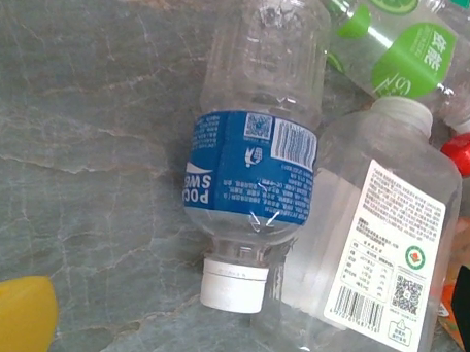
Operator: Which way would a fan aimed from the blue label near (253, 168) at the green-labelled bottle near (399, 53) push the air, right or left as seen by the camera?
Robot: right
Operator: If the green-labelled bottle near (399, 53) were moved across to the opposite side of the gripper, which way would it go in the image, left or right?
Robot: left
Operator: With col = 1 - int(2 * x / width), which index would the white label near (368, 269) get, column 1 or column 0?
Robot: column 0
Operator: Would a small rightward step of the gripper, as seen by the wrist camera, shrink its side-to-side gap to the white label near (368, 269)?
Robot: yes
